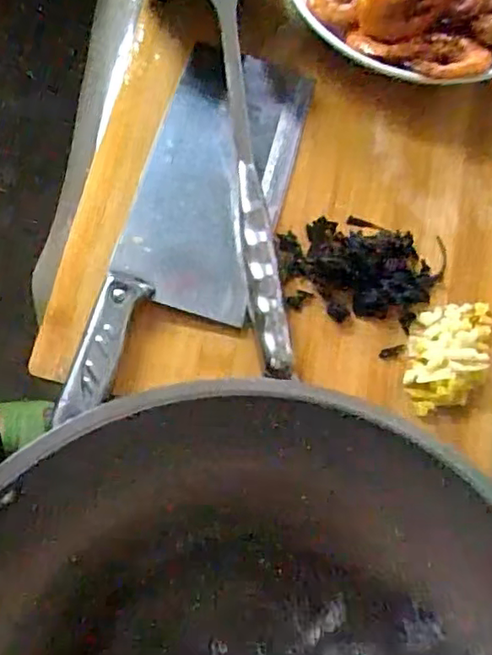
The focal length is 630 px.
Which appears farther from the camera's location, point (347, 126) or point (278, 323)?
point (347, 126)

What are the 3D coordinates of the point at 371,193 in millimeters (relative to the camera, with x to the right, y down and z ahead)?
(83, -90, 422)

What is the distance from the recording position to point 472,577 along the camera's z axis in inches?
14.35

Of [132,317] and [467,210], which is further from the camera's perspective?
[467,210]

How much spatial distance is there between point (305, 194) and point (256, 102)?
0.078 metres

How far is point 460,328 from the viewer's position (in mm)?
398

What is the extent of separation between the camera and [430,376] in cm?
38.9

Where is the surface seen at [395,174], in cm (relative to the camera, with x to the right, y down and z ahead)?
(10.0, -10.4, 42.7)

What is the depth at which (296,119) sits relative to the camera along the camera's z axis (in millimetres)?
431

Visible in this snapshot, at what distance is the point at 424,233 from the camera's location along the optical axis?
42.0 cm

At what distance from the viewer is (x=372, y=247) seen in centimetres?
41.1

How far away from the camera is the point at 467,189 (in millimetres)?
433

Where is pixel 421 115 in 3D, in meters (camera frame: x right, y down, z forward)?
(0.119, -0.145, 0.432)

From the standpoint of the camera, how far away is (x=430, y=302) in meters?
0.408

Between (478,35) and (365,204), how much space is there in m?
0.138

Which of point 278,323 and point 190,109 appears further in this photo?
point 190,109

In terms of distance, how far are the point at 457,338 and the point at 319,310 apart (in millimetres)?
83

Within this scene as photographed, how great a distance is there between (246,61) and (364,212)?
0.134 m

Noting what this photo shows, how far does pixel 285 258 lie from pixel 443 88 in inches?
6.32

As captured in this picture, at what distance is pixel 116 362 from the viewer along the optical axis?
0.360 metres

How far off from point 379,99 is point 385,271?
0.123m
